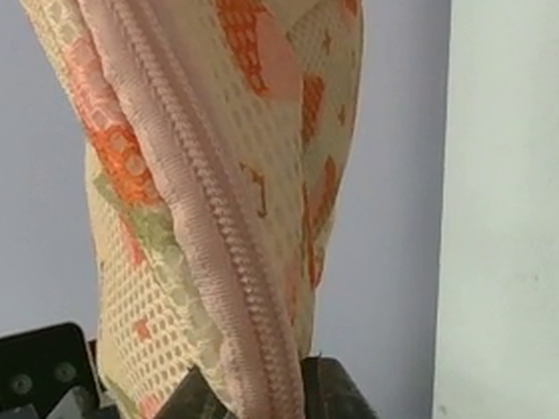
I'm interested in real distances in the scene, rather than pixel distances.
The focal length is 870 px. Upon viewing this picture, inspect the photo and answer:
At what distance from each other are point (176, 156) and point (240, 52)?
0.085 ft

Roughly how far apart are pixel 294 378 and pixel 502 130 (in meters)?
0.541

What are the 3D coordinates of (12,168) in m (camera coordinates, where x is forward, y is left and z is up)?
(0.742, 0.226, 0.034)

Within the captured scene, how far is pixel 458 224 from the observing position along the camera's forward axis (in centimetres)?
70.0

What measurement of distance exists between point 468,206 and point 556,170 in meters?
0.161

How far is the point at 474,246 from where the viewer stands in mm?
660

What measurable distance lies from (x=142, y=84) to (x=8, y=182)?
0.676 m

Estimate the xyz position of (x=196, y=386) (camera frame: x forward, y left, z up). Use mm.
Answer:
(119, 11, -24)

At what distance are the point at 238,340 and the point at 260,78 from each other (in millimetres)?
40

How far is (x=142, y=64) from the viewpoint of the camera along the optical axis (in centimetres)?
10.0

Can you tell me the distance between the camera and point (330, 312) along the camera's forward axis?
0.773m

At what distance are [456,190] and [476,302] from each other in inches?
4.23

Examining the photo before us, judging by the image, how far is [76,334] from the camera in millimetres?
364

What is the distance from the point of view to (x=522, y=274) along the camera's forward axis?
563mm

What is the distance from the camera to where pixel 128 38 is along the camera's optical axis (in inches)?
3.95

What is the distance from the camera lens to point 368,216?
2.543ft

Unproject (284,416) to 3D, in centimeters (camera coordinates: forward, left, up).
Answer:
(10.3, -0.1, -2.5)

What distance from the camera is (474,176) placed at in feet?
2.195
